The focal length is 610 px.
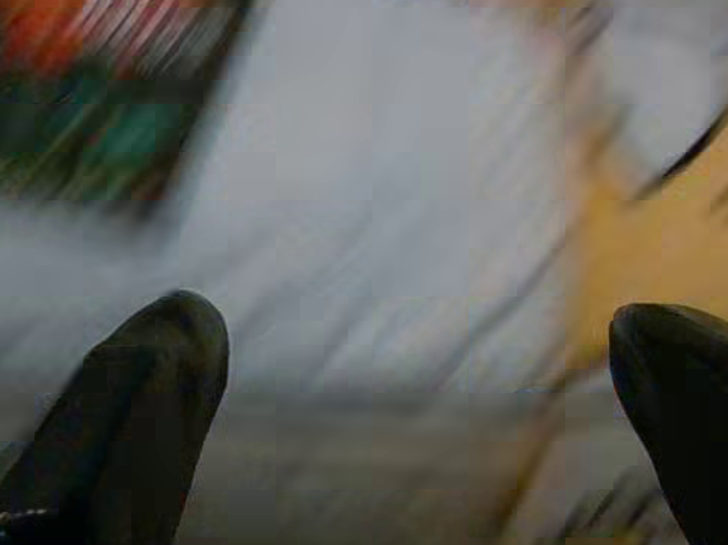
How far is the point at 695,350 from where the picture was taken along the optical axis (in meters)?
0.079

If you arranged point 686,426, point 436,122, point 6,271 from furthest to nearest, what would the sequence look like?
1. point 436,122
2. point 6,271
3. point 686,426

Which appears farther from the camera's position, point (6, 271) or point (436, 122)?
point (436, 122)

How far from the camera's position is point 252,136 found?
0.306 meters

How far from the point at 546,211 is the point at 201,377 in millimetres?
232

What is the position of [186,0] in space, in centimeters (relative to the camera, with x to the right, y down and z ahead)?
(-10.7, -16.3, 36.6)

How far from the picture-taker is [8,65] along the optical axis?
0.324 metres

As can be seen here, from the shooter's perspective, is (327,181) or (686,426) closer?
(686,426)

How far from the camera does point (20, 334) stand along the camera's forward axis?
262 millimetres

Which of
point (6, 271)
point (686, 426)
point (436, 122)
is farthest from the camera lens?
point (436, 122)

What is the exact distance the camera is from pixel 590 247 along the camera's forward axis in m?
0.274

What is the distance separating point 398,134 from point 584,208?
10.1cm

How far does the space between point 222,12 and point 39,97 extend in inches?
4.54

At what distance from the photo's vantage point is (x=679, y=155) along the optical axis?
11.29 inches

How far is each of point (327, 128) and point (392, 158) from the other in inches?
1.50

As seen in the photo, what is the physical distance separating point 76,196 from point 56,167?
0.068 ft

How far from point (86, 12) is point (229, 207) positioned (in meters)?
0.169

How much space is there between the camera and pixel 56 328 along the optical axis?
10.31 inches

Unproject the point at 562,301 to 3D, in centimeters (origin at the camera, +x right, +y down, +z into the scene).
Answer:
(8.8, 1.3, 27.0)

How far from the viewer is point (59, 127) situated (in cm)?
30.0

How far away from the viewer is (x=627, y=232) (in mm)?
274

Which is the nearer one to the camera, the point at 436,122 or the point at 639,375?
the point at 639,375

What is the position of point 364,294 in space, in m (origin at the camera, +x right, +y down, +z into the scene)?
(0.000, 0.010, 0.275)
